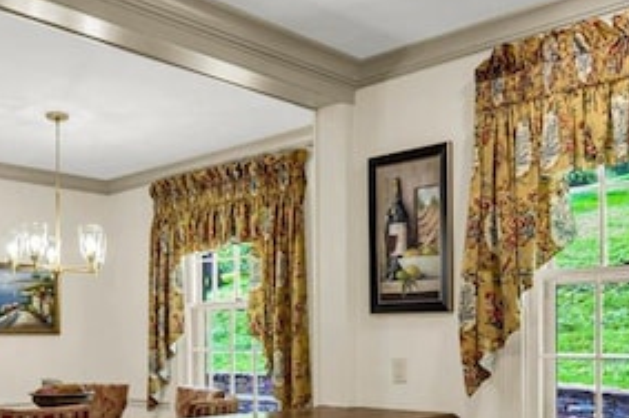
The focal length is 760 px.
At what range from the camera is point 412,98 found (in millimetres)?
3668

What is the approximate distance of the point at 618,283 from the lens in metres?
3.13

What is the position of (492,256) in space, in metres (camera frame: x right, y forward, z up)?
(0.71, 3.25, -0.21)

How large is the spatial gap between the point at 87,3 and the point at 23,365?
361 centimetres

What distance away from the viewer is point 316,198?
3842 millimetres

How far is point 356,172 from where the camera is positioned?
3.79 m

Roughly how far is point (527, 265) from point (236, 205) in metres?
2.37

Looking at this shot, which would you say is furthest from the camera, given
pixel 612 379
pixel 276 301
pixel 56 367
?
pixel 56 367

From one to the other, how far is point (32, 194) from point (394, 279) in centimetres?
326

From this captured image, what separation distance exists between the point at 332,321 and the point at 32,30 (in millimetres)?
1889

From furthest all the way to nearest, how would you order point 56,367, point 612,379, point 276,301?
point 56,367 > point 276,301 > point 612,379

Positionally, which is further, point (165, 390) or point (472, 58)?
point (165, 390)

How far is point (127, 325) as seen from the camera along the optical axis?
5825mm

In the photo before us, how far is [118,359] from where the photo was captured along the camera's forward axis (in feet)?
19.2

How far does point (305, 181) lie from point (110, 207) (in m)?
2.06

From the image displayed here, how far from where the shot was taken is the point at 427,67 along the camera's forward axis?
3632 mm

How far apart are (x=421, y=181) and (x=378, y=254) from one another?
0.39 meters

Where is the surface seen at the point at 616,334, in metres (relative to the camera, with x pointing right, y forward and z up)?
(1.14, 3.11, -0.50)

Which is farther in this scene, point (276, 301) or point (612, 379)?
point (276, 301)

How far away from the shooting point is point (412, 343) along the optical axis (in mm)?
3526

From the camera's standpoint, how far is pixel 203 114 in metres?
4.47

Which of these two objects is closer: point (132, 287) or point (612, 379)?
point (612, 379)

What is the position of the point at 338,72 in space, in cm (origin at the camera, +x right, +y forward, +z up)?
(10, 372, 63)
